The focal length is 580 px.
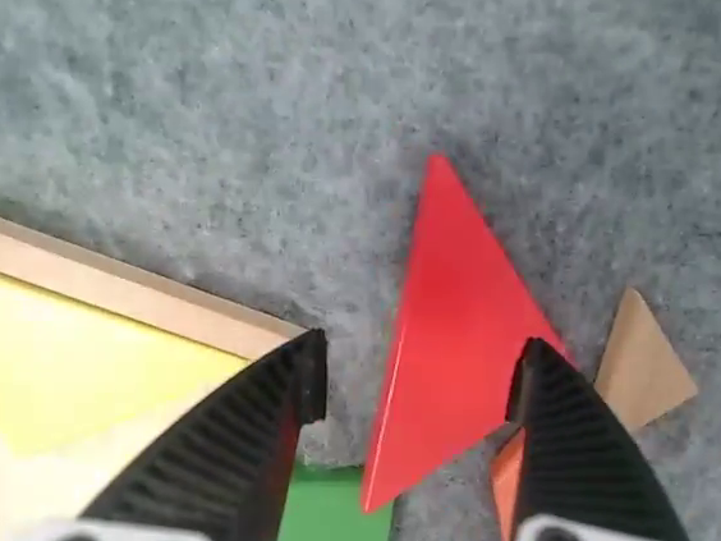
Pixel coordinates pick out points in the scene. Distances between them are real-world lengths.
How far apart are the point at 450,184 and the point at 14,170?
0.107 metres

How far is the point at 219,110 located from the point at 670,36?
10.6cm

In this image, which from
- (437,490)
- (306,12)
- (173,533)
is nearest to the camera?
(173,533)

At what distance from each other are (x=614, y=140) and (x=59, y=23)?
0.132 m

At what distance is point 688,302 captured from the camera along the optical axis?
155mm

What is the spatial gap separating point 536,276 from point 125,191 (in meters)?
0.106

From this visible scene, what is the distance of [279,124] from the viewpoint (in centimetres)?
13.8

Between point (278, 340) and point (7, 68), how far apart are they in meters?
0.091

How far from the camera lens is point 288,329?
152 millimetres

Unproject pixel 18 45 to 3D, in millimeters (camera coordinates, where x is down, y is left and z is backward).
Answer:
(-52, 79, -132)

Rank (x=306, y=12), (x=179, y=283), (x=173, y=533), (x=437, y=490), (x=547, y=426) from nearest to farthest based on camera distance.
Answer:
1. (x=173, y=533)
2. (x=547, y=426)
3. (x=306, y=12)
4. (x=179, y=283)
5. (x=437, y=490)

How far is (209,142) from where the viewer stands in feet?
0.458

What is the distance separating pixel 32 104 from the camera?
13.7 cm

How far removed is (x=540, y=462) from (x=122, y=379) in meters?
0.107

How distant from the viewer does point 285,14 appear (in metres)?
0.130

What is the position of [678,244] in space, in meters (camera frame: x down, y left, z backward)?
(-0.007, -0.081, -0.149)

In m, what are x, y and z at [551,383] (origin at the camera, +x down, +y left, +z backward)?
(0.021, -0.035, -0.109)

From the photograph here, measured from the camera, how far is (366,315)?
0.155m

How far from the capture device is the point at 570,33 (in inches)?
5.21

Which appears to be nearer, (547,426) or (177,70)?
(547,426)

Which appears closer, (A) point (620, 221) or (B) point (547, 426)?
(B) point (547, 426)

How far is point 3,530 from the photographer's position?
6.64 inches

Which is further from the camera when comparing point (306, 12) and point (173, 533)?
point (306, 12)
